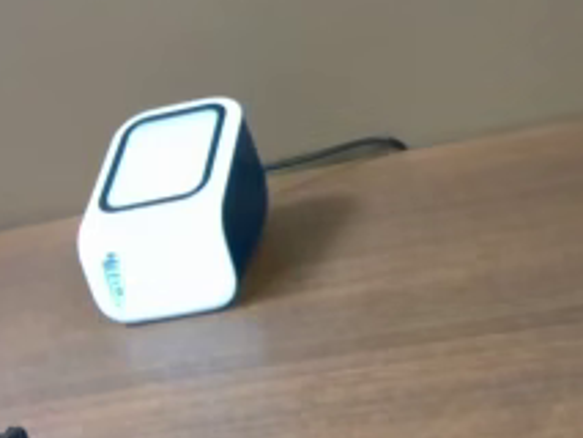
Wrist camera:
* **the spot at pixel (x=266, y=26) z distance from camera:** 628 millimeters
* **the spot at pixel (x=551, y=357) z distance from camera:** 395 millimeters
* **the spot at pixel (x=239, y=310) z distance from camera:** 529 millimeters
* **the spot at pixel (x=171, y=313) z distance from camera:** 540 millimeters
